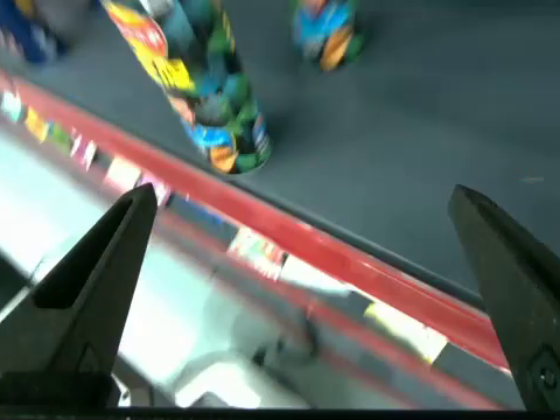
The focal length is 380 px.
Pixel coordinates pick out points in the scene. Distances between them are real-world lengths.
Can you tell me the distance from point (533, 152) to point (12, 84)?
66.1 cm

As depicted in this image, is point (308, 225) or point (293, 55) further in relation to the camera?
point (293, 55)

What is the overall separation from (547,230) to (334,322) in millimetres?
482

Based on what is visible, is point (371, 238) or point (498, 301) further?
point (371, 238)

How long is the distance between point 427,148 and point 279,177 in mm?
125

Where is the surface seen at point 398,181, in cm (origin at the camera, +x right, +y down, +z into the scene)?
(9.5, -2.3, 31.0)

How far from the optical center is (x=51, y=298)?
0.260ft

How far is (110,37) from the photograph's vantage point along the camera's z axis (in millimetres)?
518

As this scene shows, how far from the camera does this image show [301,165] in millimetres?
341

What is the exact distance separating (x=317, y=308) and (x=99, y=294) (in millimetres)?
660

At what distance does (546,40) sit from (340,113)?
0.185m

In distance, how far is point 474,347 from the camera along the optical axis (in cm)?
26.4

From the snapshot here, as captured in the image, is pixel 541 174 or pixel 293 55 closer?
pixel 541 174

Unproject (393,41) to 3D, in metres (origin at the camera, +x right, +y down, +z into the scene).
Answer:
(0.111, -0.165, 0.380)

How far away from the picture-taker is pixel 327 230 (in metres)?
0.307

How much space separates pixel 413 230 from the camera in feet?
0.947

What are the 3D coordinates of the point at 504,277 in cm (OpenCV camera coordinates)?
(5.5, 1.7, 9.5)

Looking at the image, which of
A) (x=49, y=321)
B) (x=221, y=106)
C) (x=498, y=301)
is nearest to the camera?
(x=49, y=321)

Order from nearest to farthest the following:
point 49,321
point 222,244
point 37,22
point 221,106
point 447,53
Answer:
point 49,321
point 221,106
point 447,53
point 37,22
point 222,244

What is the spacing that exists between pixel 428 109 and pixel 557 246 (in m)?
0.145

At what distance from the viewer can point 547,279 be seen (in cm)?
8.8

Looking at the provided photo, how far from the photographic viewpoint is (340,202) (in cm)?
31.4

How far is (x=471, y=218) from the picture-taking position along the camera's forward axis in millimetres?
112
